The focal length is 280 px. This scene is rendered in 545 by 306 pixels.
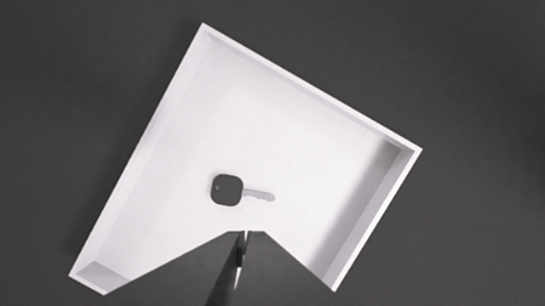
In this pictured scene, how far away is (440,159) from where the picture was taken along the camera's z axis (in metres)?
0.229

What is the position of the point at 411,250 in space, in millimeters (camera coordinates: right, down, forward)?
(118, 83, 235)

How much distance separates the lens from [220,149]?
0.748 ft

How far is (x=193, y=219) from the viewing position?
23.3cm

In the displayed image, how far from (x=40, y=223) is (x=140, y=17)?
195mm

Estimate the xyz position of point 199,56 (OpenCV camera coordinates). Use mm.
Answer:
(-57, -76, 216)

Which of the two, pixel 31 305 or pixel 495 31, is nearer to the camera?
pixel 495 31

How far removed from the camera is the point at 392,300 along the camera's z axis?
0.238m

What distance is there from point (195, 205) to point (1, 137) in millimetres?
174

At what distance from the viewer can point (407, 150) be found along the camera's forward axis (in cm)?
21.5

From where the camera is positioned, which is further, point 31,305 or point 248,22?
point 31,305

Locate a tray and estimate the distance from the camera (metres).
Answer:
(259, 145), 0.227 metres

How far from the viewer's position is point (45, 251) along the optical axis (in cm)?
24.0

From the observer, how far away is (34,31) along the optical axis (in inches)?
8.91

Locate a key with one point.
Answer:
(234,191)

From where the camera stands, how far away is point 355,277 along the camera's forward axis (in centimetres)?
23.7

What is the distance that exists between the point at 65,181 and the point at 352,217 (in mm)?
245

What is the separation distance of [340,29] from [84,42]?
0.209 metres
